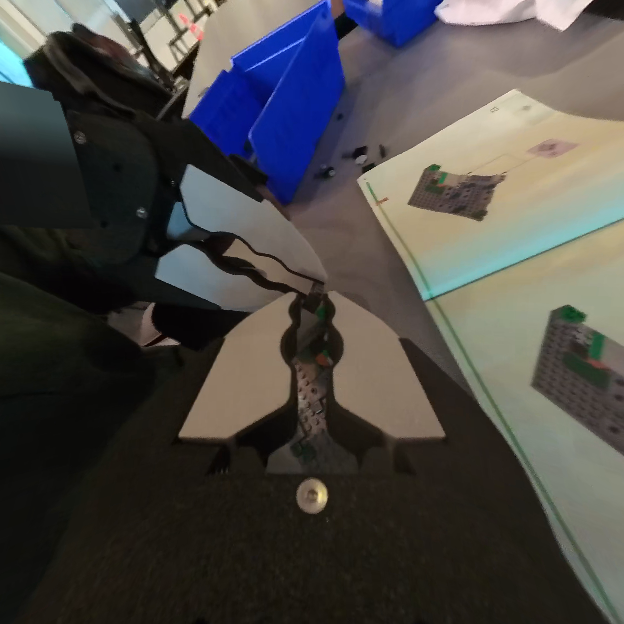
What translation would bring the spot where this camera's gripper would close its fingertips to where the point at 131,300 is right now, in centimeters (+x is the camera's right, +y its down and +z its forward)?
(-23.0, -0.6, 18.9)

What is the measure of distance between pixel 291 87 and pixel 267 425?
15.78 inches

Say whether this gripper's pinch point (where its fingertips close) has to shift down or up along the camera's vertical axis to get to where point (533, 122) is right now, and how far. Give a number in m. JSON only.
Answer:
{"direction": "up", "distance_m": 0.166}

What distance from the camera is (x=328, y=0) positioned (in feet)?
1.188

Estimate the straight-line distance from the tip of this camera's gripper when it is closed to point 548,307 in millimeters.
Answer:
157

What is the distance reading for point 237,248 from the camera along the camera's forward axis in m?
0.371

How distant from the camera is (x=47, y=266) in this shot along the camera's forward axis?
0.864 feet

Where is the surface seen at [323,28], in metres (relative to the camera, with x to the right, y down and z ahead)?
(0.016, -0.391, 0.361)

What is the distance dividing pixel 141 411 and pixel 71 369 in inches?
7.97

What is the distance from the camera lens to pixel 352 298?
24.9cm

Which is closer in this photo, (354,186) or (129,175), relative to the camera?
(129,175)

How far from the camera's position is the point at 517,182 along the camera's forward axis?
0.206 metres

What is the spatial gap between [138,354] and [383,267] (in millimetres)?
275

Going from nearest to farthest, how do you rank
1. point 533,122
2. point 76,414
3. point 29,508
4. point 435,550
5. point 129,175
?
point 435,550 → point 129,175 → point 29,508 → point 76,414 → point 533,122

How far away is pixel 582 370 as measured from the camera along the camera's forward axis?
151 mm

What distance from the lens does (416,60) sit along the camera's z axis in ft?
1.244

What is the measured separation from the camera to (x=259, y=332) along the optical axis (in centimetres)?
9.8

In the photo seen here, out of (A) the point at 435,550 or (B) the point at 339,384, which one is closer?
(A) the point at 435,550

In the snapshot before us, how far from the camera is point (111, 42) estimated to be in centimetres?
218.4

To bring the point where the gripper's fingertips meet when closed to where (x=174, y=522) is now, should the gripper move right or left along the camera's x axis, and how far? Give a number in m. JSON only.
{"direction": "left", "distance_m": 0.024}

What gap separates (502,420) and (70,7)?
759.2 cm

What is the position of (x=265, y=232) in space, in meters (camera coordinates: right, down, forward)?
(-0.025, -0.043, 0.141)

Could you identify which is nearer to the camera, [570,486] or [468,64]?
[570,486]

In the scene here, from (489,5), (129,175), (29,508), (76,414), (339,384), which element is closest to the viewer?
(339,384)

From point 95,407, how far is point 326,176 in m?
0.355

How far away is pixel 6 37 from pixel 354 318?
23.140 feet

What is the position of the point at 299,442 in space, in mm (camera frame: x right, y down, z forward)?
(-10, 104, 208)
